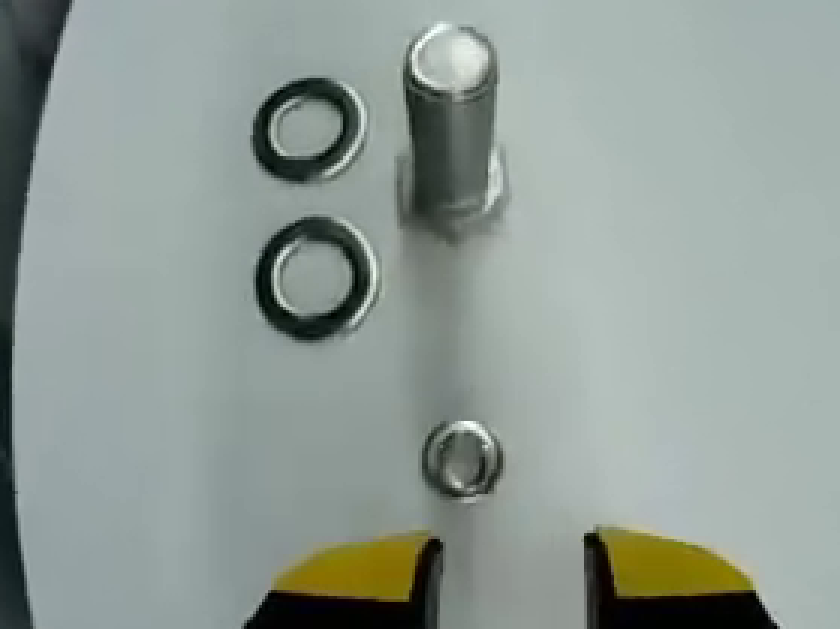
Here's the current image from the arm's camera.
### Reading the image line by line, starting at the top like a page of text, which of the washer near (462, 458) or the stud comes later? Return JSON.
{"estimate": "the washer"}

### In a Cartesian frame with y pointing up over the image, would subtracting the y of the washer near (462, 458) from the y of the stud give a positive or negative number? Return JSON.
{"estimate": "positive"}

